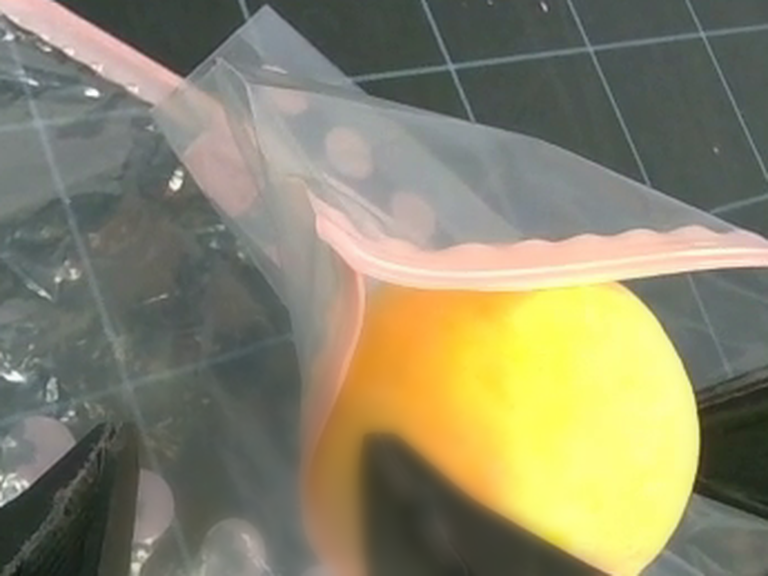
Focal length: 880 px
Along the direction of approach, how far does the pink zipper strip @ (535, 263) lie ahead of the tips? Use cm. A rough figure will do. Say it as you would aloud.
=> Three centimetres.
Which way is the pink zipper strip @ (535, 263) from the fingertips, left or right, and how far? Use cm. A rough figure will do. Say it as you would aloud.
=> Right by five centimetres.
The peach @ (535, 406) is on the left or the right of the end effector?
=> Right.
